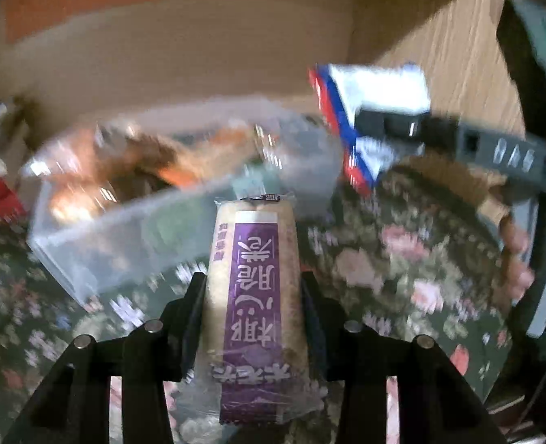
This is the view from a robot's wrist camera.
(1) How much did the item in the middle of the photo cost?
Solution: Can't tell from the photo.
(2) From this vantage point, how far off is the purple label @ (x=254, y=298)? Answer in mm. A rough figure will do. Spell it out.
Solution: One hundred millimetres
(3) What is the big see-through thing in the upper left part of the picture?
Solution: It's a translucent plastic bin with packaged items inside.
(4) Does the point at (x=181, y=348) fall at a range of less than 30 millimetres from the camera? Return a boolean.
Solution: False
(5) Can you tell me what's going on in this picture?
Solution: Black gripper jaws are around a clear-wrapped snack with a purple label on a flowery tablecloth, with a plastic bin of packaged items behind it and another gripper holding a packet at the upper right.
